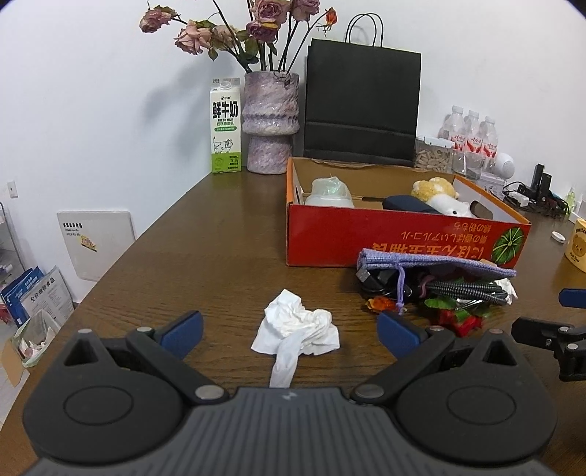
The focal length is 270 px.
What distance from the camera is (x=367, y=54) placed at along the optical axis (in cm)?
48.0

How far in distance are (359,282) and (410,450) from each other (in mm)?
240

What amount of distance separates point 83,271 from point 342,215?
1215 mm

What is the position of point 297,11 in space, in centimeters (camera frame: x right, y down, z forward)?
(1.5, -45.6, 38.9)

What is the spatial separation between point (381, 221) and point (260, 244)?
0.149 meters

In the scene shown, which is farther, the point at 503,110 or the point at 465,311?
the point at 503,110

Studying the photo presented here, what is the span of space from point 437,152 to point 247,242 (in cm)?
52.0

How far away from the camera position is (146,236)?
13.63 inches

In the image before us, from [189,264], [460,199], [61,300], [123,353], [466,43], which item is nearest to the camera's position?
[123,353]

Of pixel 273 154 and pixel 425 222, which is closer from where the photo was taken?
pixel 425 222

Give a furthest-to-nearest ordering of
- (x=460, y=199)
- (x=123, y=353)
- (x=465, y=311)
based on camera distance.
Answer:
(x=460, y=199) > (x=465, y=311) > (x=123, y=353)

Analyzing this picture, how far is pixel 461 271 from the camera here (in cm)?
20.9

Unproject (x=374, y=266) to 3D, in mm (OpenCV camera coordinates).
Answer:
(65, 16, 207)

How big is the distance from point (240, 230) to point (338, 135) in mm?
350

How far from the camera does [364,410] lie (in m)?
0.052

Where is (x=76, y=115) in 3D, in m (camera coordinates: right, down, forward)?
(-0.744, -0.452, 0.651)

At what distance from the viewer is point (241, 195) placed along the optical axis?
1.622 ft

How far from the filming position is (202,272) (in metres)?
0.281

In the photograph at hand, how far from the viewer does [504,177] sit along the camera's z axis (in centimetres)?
61.7

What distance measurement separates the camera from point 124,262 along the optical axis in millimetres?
289

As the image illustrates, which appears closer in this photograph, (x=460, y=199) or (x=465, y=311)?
(x=465, y=311)

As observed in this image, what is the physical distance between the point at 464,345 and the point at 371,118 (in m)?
0.578

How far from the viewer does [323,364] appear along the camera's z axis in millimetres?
185
